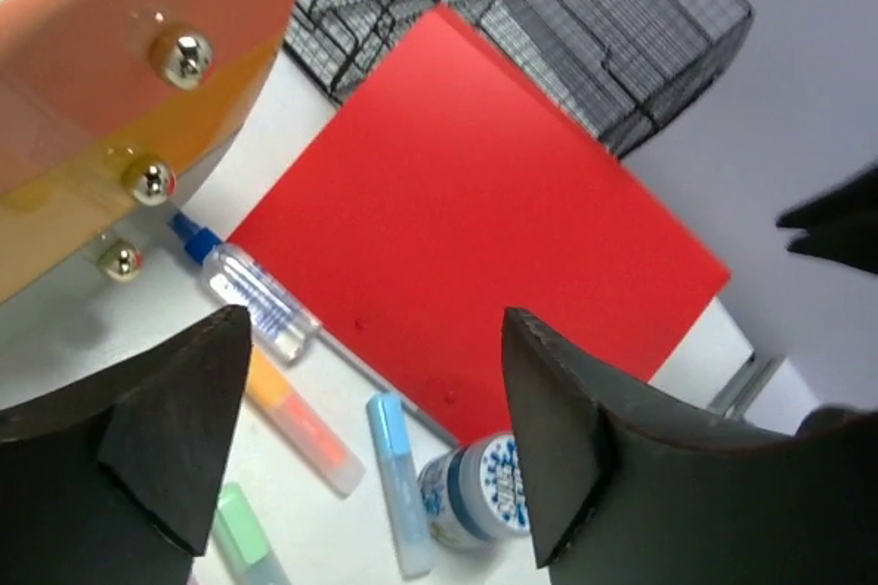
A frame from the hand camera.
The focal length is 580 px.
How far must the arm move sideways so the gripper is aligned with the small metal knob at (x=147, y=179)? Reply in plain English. To line the gripper up with the small metal knob at (x=147, y=179), it needs to move 106 millimeters to the left.
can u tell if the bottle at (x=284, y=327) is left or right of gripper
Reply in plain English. Aligning the TCP with the bottle at (x=284, y=327) requires a shift to the left.
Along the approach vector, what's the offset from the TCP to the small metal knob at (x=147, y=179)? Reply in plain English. In the gripper's forward direction, the gap from the tips to the small metal knob at (x=147, y=179) measures 107 millimeters.
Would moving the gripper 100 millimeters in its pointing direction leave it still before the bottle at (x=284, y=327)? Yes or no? yes
